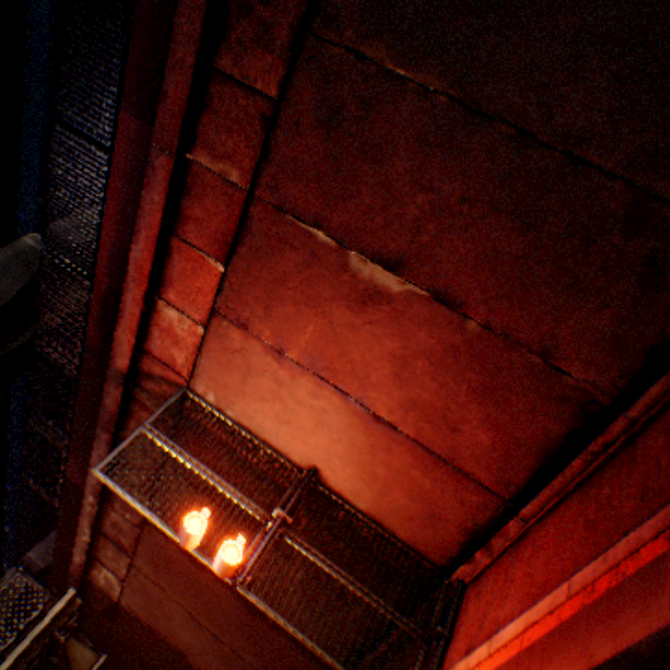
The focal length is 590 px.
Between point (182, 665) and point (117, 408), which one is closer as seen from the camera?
point (117, 408)

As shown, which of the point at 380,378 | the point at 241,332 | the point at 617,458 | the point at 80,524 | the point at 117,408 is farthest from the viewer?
the point at 80,524

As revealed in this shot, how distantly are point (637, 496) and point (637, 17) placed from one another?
4014 mm

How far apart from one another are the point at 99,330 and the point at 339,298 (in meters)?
5.01

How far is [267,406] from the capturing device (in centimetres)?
897

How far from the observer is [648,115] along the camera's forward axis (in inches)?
207

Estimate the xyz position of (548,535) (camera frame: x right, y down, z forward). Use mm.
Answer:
(2241, 2126, 7067)

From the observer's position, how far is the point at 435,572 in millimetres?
8992

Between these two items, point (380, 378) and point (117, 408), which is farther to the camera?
point (117, 408)

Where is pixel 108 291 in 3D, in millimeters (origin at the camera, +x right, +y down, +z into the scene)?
(-3828, -742, 9490)

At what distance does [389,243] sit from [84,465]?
9.29m

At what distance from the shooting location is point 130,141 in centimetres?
774

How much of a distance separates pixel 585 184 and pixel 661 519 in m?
2.86

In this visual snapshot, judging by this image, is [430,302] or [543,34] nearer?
[543,34]

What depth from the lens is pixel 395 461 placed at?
845 centimetres

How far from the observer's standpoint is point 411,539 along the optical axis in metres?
9.05

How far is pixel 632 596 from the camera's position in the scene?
4.91 meters

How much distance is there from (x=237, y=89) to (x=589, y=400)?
514 cm

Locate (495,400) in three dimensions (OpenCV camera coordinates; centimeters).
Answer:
(179, 72, 731)

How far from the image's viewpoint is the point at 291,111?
254 inches

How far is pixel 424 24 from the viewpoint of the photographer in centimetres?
550

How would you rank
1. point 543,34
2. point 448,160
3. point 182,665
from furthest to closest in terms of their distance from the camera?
point 182,665
point 448,160
point 543,34

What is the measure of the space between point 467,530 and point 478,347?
287cm
